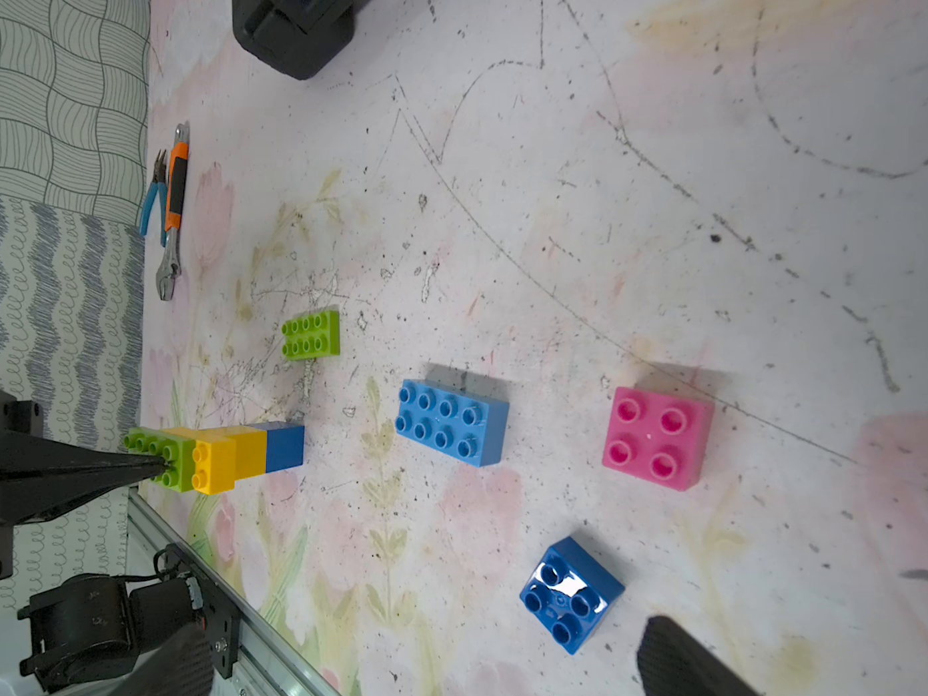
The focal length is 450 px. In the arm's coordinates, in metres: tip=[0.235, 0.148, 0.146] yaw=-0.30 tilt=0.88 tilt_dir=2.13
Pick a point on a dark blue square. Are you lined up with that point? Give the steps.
Dark blue square: pixel (572, 595)
Spot straight below the gripper: (634, 533)
Gap right in the image: about -0.021 m
Gap up in the image: about -0.025 m
Image right, in the arm's axes = (cos(yaw), sin(yaw)) = (cos(-0.30), sin(-0.30)) = (0.955, -0.296)
Image up, in the arm's axes = (-sin(yaw), cos(yaw)) = (0.296, 0.955)
Move = gap right * image right + gap up * image up = -0.021 * (0.955, -0.296) + (-0.025) * (0.296, 0.955) = (-0.027, -0.018) m
New position = tip + move = (0.235, 0.148) + (-0.027, -0.018) = (0.208, 0.130) m
Distance to move = sqrt((-0.027)^2 + (-0.018)^2) = 0.032 m
Lined up (within 0.02 m)? 0.032 >= 0.02, so no
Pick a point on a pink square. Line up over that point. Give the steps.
Pink square: pixel (654, 438)
Spot straight below the gripper: (634, 533)
Gap right in the image: about 0.015 m
Gap up in the image: about 0.039 m
Image right, in the arm's axes = (cos(yaw), sin(yaw)) = (cos(-0.30), sin(-0.30)) = (0.955, -0.296)
Image up, in the arm's axes = (-sin(yaw), cos(yaw)) = (0.296, 0.955)
Move = gap right * image right + gap up * image up = 0.015 * (0.955, -0.296) + 0.039 * (0.296, 0.955) = (0.026, 0.033) m
New position = tip + move = (0.235, 0.148) + (0.026, 0.033) = (0.261, 0.181) m
Distance to move = sqrt(0.026^2 + 0.033^2) = 0.042 m
Already lined up (within 0.02 m)? 0.042 >= 0.02, so no
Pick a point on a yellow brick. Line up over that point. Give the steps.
Yellow brick: pixel (222, 458)
Spot straight below the gripper: (634, 533)
Gap right in the image: about -0.242 m
Gap up in the image: about 0.019 m
Image right, in the arm's axes = (cos(yaw), sin(yaw)) = (cos(-0.30), sin(-0.30)) = (0.955, -0.296)
Image up, in the arm's axes = (-sin(yaw), cos(yaw)) = (0.296, 0.955)
Move = gap right * image right + gap up * image up = -0.242 * (0.955, -0.296) + 0.019 * (0.296, 0.955) = (-0.225, 0.090) m
New position = tip + move = (0.235, 0.148) + (-0.225, 0.090) = (0.010, 0.238) m
Distance to move = sqrt((-0.225)^2 + 0.090^2) = 0.242 m
Already lined up (within 0.02 m)? 0.242 >= 0.02, so no
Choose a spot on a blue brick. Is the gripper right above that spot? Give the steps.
Blue brick: pixel (285, 446)
Spot straight below the gripper: (634, 533)
Gap right in the image: about -0.258 m
Gap up in the image: about 0.025 m
Image right, in the arm's axes = (cos(yaw), sin(yaw)) = (cos(-0.30), sin(-0.30)) = (0.955, -0.296)
Image up, in the arm's axes = (-sin(yaw), cos(yaw)) = (0.296, 0.955)
Move = gap right * image right + gap up * image up = -0.258 * (0.955, -0.296) + 0.025 * (0.296, 0.955) = (-0.239, 0.100) m
New position = tip + move = (0.235, 0.148) + (-0.239, 0.100) = (-0.004, 0.248) m
Distance to move = sqrt((-0.239)^2 + 0.100^2) = 0.259 m
Lined up (within 0.02 m)? 0.259 >= 0.02, so no
